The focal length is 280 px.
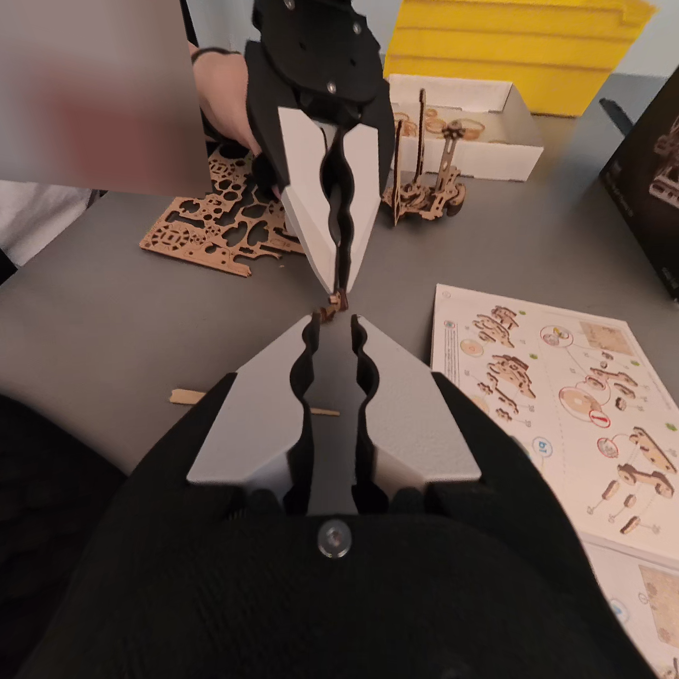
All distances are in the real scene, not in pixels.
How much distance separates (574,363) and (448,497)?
7.18 inches

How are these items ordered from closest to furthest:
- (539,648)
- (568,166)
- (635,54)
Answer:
(539,648)
(568,166)
(635,54)

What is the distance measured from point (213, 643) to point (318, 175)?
18.5 centimetres

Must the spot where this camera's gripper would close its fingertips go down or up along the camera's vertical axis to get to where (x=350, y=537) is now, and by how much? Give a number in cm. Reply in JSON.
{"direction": "down", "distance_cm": 4.8}

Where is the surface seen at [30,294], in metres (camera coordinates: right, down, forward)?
(-0.238, -0.034, 0.219)

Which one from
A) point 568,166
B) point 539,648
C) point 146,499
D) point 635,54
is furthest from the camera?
point 635,54

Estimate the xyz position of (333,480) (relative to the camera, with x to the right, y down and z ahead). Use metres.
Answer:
(-0.003, 0.077, 0.155)

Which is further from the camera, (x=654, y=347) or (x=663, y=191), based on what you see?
(x=663, y=191)

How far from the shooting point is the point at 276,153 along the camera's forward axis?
0.154 m

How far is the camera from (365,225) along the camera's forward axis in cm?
17.9

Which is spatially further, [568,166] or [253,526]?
[568,166]

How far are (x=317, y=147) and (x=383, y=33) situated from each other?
2.742 meters

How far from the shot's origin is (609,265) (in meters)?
0.248

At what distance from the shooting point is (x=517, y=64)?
36.8 centimetres

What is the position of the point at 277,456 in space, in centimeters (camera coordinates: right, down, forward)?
(-1.5, 2.8, 6.8)

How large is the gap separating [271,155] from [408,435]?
15.7 centimetres

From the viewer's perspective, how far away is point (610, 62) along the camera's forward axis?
0.350 m

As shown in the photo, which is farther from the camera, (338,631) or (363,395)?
(363,395)

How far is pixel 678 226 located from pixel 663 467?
0.207 meters

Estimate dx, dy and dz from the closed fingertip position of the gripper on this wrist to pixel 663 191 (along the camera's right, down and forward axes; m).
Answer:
(0.280, -0.114, 0.092)

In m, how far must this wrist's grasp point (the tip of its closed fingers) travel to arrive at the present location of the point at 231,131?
0.191

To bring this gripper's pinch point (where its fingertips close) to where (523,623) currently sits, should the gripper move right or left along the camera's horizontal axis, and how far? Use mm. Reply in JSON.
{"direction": "right", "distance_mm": 28}

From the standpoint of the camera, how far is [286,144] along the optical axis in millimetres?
156

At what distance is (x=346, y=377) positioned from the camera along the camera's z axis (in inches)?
7.39

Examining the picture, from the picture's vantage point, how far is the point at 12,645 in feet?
0.347

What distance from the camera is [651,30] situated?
179.7 centimetres

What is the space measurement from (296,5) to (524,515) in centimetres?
24.2
